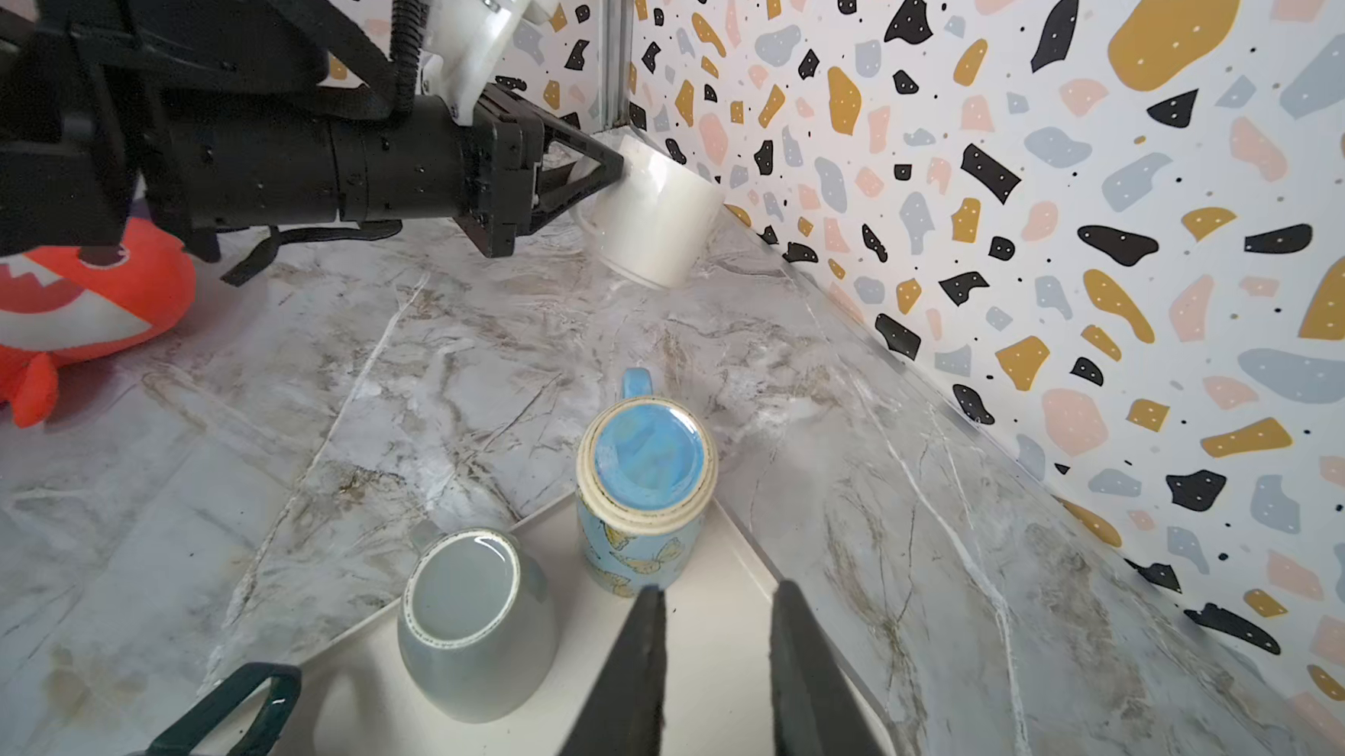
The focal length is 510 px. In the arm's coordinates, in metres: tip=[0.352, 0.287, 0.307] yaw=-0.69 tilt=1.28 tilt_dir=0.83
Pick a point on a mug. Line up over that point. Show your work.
Mug: pixel (654, 221)
Where the gripper would land: below the picture
Gap right in the picture ~ -0.030 m
Gap up in the picture ~ 0.255 m
Picture right, in the arm's axes = (cos(yaw), sin(yaw)) = (cos(-0.69), sin(-0.69)) = (0.771, -0.637)
Picture up, in the arm's axes = (-sin(yaw), cos(yaw)) = (0.637, 0.771)
Move = gap right * picture right + gap up * picture up = -0.030 * (0.771, -0.637) + 0.255 * (0.637, 0.771) = (0.139, 0.216) m
Goal = tip + move = (0.352, 0.287) + (0.139, 0.216) = (0.491, 0.503) m
Distance to move = sqrt(0.139**2 + 0.216**2) = 0.257 m
Lined up to begin with (within 0.02 m)? 0.257 >= 0.02, so no
